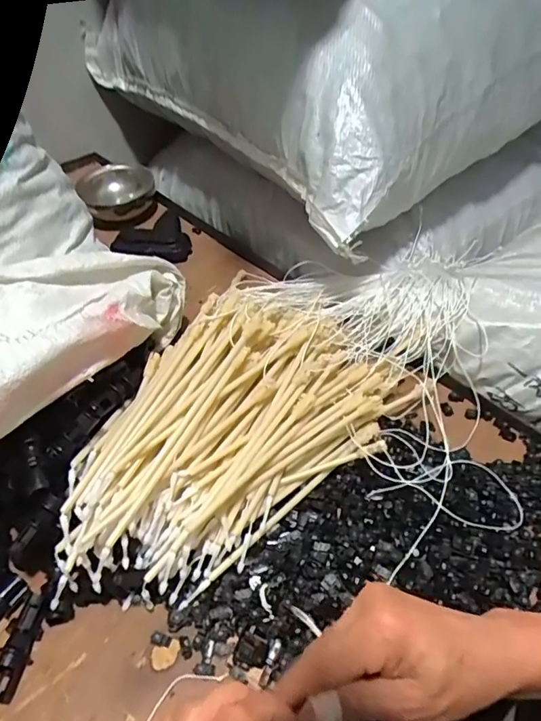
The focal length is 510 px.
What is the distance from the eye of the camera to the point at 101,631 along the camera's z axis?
389mm

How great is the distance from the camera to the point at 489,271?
1.843 feet

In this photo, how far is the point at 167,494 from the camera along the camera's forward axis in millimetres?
402

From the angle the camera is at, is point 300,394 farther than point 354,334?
No

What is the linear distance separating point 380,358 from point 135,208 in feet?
1.406

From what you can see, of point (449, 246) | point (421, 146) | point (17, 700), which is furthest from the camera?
point (449, 246)

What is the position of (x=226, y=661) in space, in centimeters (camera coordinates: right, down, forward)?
(-3.2, 22.1, 37.1)

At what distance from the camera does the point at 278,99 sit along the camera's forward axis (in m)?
0.501

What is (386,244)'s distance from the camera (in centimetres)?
61.4

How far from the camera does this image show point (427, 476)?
1.444 ft

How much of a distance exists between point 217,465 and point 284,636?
5.42 inches

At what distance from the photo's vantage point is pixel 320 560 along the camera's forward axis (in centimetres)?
40.8

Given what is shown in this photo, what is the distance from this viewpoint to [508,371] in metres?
0.502

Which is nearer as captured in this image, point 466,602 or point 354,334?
point 466,602

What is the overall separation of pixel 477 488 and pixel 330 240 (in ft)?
0.844

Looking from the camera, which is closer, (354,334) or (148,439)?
(148,439)

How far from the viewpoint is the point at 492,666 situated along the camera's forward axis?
26.3 cm

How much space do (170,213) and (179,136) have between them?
145mm

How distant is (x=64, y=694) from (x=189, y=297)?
43.9 cm

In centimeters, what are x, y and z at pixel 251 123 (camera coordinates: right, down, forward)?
(-2.1, -25.8, 55.1)

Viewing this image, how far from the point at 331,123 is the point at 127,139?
0.540 meters

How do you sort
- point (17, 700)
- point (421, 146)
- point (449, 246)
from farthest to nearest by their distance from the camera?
1. point (449, 246)
2. point (421, 146)
3. point (17, 700)

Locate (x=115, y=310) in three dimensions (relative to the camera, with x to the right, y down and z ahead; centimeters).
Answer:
(-13.5, -4.4, 44.2)
